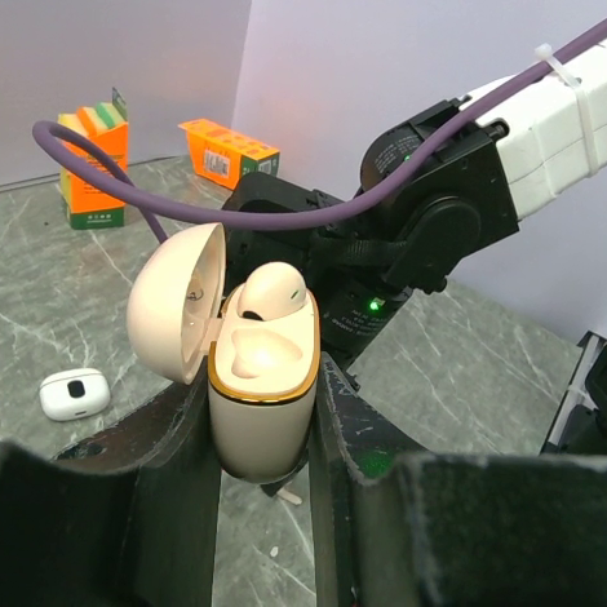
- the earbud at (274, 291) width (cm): 1.6
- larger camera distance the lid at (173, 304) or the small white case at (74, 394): small white case
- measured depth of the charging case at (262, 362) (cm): 10.6
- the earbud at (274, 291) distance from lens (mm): 118
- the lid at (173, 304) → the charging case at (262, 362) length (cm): 2.4
